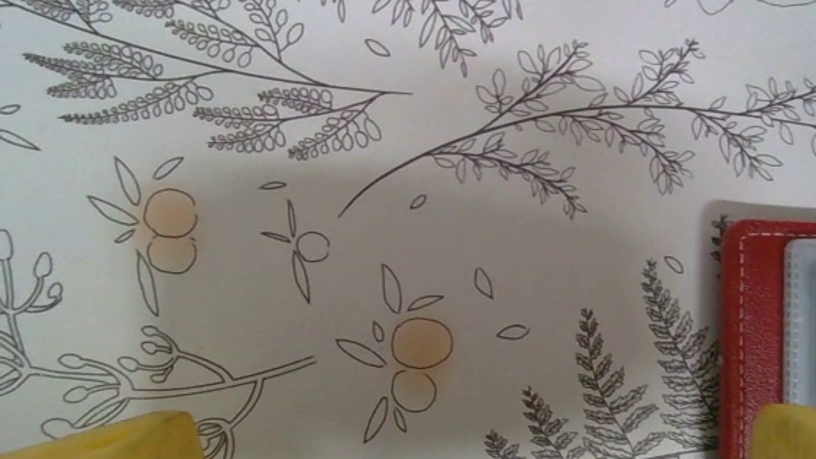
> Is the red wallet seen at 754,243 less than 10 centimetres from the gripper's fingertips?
yes
